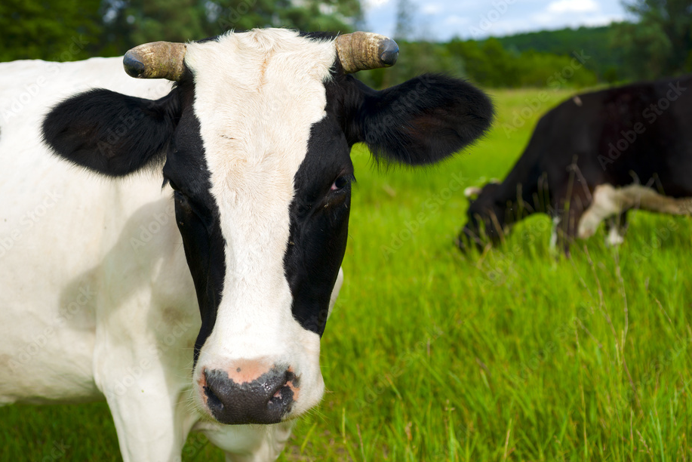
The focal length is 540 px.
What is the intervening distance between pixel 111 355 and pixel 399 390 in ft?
5.60

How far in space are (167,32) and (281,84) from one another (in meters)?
27.5

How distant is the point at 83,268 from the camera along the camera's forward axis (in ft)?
6.38

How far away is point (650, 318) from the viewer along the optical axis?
3.26 metres

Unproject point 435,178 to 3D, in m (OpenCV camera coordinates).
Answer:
(1.76, -1.02, 10.55)

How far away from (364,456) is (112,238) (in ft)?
4.32

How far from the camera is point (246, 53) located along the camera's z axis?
5.68ft

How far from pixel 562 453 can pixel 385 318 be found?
179 centimetres

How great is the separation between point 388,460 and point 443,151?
1.31 meters

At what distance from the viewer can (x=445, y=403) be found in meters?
2.75

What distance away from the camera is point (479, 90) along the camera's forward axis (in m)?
1.84

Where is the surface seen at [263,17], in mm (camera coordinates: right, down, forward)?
(-4241, -10978, 27768)

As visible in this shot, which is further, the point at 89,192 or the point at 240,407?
the point at 89,192

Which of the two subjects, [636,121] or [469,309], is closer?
[469,309]

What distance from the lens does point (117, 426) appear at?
6.19 ft

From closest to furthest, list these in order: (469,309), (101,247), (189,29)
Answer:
(101,247) → (469,309) → (189,29)

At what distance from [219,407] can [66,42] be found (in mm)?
28365

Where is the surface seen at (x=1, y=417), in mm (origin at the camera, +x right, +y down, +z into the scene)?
(-1996, 1077, 3069)

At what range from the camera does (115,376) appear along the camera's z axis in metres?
1.85

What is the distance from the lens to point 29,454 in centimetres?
276

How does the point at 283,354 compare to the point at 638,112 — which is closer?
the point at 283,354

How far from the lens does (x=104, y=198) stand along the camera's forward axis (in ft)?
6.53

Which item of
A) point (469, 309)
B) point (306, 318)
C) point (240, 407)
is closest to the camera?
point (240, 407)
